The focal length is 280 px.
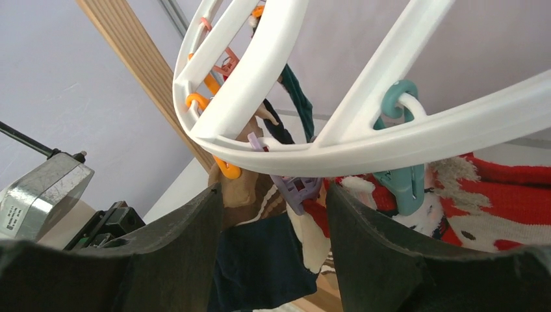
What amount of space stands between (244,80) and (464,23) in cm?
48.4

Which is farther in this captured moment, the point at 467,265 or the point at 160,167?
the point at 160,167

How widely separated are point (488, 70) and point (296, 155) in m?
0.550

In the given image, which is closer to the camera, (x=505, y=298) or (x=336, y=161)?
(x=505, y=298)

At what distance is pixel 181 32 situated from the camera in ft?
2.612

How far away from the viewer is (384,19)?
515 millimetres

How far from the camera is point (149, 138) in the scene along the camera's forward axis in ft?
2.588

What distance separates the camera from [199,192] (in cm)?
74.0

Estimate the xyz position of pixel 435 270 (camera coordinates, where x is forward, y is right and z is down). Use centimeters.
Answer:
(4.8, 2.7, 2.0)

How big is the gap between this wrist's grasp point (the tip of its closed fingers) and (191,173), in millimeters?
699

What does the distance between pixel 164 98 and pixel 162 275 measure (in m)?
0.379

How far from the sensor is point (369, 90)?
11.0cm

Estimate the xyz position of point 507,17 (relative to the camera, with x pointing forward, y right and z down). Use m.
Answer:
(0.427, 0.353, -0.213)

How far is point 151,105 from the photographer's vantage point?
777 millimetres

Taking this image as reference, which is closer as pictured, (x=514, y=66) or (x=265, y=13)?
(x=265, y=13)

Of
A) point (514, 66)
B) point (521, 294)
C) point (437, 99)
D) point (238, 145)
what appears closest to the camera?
point (521, 294)

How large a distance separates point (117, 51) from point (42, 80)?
0.379 meters

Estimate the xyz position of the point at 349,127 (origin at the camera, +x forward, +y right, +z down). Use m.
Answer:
(0.109, 0.028, -0.011)

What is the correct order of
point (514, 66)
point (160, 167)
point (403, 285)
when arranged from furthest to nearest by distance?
point (160, 167) > point (514, 66) > point (403, 285)

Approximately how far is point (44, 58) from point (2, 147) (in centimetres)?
20.0

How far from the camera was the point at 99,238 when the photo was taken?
0.190 meters

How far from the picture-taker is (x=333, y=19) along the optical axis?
0.565 meters

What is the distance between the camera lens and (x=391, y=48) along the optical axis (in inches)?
4.25

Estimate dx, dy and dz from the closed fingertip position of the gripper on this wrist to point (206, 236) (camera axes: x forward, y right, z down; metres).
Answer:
(-0.039, -0.026, 0.015)

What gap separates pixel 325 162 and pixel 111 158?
760 millimetres

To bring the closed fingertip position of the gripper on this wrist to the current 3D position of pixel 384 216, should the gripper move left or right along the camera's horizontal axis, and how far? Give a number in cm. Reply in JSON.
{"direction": "right", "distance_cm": 3.9}

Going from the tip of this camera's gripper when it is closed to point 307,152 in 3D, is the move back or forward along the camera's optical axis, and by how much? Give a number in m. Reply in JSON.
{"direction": "back", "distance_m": 0.040}
